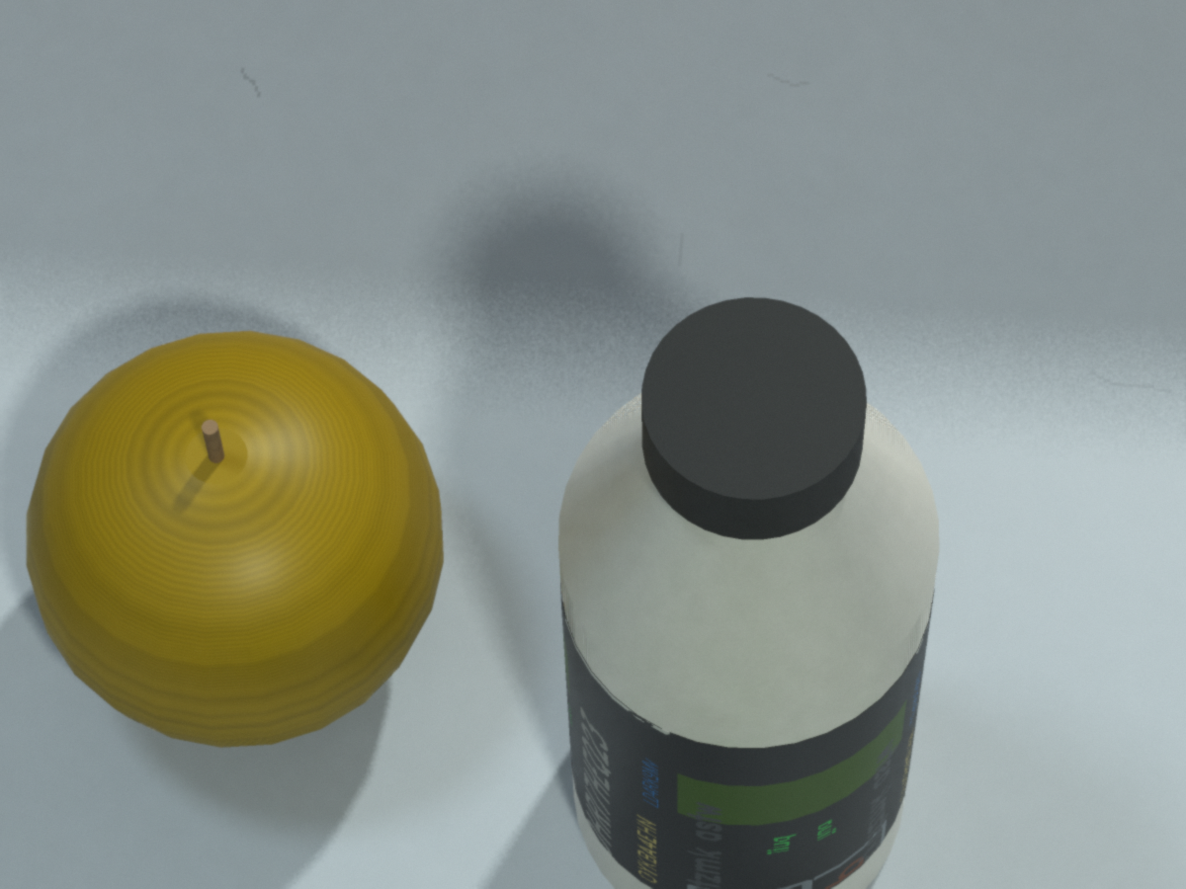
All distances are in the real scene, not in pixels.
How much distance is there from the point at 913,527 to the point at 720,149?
166 millimetres

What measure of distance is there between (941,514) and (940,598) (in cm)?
1.5

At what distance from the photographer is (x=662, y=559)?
0.569m

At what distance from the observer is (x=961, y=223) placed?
72.7 centimetres

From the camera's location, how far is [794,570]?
565 mm

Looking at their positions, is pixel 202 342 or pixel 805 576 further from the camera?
pixel 202 342

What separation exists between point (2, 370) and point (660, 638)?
0.604 ft

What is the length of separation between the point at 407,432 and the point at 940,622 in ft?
0.323

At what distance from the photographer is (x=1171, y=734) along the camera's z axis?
2.246 feet

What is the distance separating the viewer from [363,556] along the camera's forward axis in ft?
2.114

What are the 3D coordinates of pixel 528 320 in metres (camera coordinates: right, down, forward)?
(-0.011, -0.022, 0.720)

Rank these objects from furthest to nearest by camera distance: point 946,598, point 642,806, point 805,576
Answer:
point 946,598 → point 642,806 → point 805,576

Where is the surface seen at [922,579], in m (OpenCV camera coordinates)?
(0.046, 0.019, 0.585)

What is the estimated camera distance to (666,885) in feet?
2.143

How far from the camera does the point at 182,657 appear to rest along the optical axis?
2.105 feet

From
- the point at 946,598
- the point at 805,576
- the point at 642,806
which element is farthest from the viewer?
the point at 946,598

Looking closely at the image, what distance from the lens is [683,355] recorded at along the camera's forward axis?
55.5 cm

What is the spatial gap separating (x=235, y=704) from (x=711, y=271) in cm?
12.9

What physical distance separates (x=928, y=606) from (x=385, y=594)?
3.85 inches

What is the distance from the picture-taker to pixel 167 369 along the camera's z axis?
65.3cm

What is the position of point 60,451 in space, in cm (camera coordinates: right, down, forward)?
(-8.4, 0.1, 65.4)

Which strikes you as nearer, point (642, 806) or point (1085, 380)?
point (642, 806)

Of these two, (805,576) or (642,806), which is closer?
(805,576)
